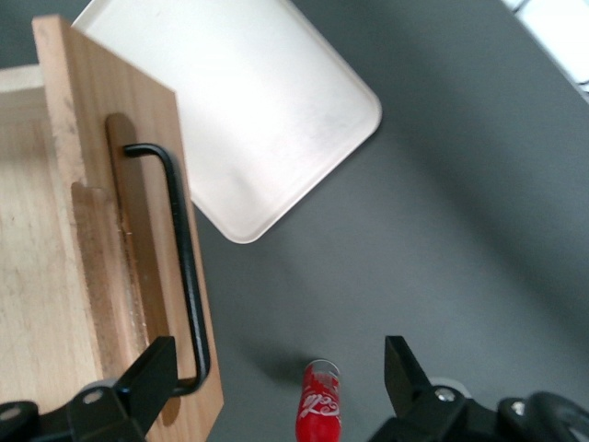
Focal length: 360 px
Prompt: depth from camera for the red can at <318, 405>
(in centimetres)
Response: about 41.1 cm

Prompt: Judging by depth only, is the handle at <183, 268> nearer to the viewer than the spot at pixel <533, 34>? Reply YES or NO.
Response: YES

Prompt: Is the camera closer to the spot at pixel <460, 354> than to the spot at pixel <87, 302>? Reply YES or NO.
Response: NO

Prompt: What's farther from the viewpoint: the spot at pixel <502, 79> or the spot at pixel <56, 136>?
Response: the spot at pixel <502, 79>

